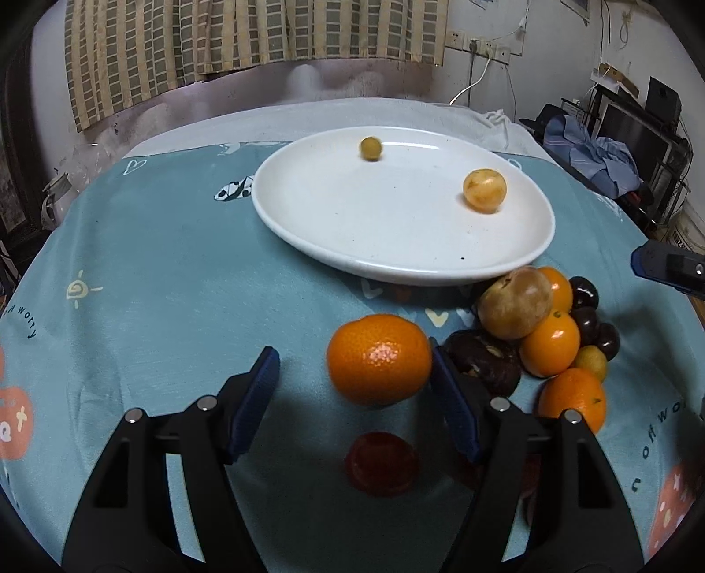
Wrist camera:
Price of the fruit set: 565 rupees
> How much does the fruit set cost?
The fruit set costs 565 rupees.
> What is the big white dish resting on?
The blue printed tablecloth
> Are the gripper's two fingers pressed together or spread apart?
The gripper's two fingers are spread apart.
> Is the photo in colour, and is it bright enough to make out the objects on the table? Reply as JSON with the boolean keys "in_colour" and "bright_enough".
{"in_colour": true, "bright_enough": true}
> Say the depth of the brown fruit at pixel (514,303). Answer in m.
0.106 meters
